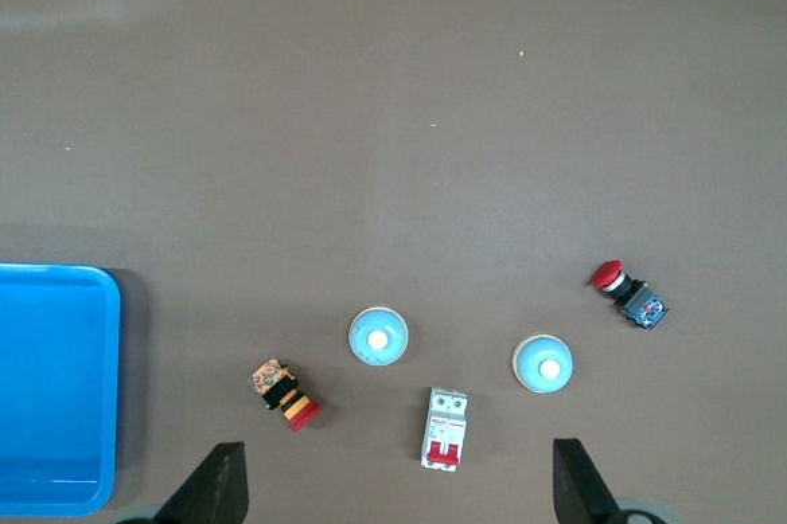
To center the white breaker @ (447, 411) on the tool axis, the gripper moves 2.8 cm to the right and 13.7 cm down.
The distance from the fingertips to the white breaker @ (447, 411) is 38.1 cm.
